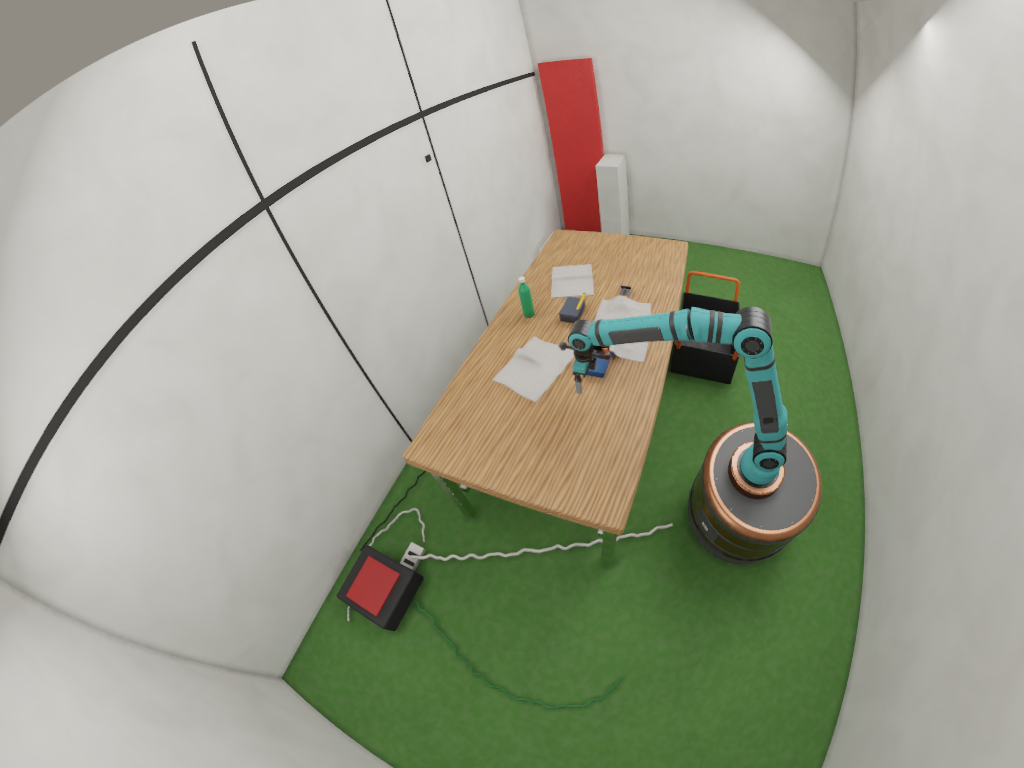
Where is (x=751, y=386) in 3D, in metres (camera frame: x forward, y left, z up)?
(1.059, -0.751, -0.008)

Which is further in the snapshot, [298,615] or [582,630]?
[298,615]

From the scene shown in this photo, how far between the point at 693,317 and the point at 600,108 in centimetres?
285.5

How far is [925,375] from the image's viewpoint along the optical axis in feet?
3.613

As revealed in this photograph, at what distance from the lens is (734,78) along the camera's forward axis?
6.649 ft

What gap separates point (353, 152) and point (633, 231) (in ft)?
9.653

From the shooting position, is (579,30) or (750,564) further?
(579,30)

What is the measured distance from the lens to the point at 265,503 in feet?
4.688

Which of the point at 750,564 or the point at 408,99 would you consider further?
the point at 408,99

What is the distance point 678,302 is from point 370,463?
1842 mm

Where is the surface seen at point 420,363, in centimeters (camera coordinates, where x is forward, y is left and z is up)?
(230.6, 55.5, 12.4)

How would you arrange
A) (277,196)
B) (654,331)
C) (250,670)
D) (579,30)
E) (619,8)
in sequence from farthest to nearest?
(579,30) > (619,8) > (250,670) > (277,196) > (654,331)

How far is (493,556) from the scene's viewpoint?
186.3 cm

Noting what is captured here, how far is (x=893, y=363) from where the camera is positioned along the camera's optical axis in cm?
143.7

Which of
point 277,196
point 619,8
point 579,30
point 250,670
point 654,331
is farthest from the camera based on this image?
point 579,30

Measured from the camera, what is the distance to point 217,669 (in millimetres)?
1100

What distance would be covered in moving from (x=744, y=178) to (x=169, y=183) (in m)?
3.840

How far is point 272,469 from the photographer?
145.2 centimetres

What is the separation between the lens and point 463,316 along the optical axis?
2629 millimetres

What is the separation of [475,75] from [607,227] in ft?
5.948

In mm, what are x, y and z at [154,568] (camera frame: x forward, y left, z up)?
(911, 1370, -707)

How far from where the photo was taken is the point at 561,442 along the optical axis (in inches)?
54.35

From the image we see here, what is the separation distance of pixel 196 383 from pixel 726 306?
302.4cm
